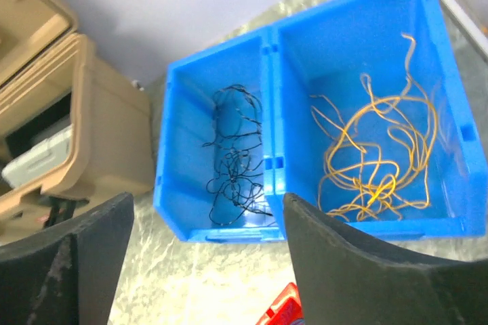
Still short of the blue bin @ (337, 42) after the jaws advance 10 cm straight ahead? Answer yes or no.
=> yes
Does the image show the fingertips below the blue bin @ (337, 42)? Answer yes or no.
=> yes
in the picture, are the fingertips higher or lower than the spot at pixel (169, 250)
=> higher
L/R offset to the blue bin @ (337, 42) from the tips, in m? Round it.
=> 0.14 right
